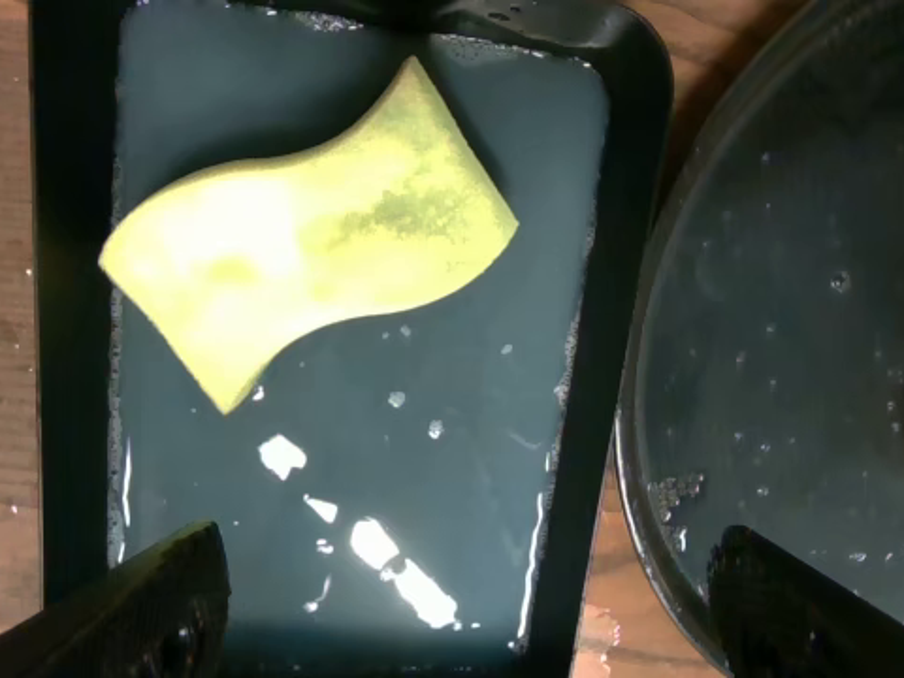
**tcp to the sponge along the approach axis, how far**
117 mm.

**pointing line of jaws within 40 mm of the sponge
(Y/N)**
N.

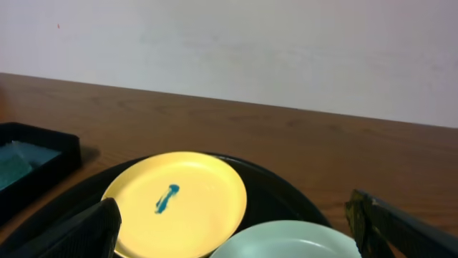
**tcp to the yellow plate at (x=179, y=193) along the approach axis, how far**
191 mm.

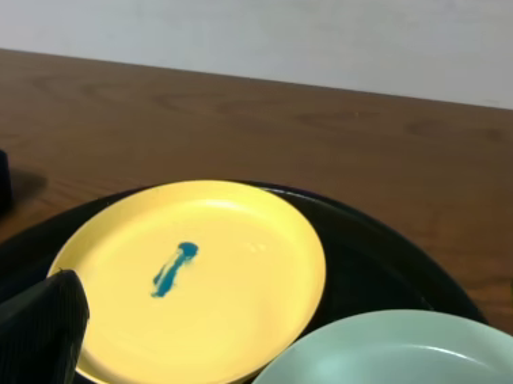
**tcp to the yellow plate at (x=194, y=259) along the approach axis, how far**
190 mm.

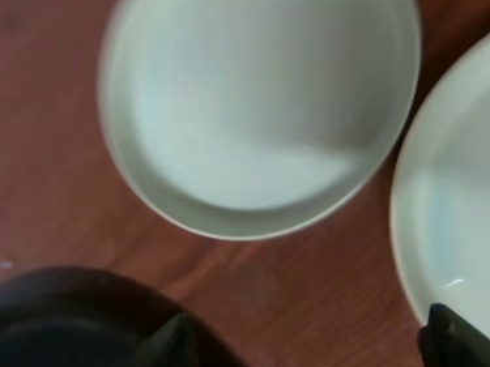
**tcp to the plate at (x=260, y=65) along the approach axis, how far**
185 mm.

